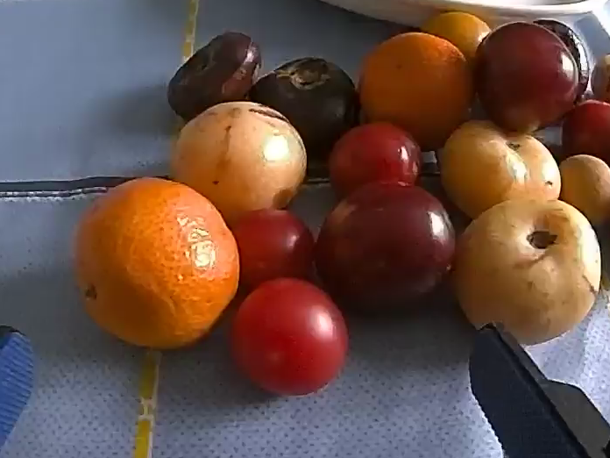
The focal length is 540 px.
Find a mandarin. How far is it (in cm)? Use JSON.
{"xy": [156, 261], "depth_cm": 12.8}
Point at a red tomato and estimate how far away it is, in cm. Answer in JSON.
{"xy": [288, 333], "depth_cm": 13.2}
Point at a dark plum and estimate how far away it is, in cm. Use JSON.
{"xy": [384, 244], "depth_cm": 14.4}
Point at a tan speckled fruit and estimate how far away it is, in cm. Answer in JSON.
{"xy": [527, 271], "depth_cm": 13.2}
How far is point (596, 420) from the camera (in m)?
0.068
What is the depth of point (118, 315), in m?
0.133
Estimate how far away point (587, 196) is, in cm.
16.7
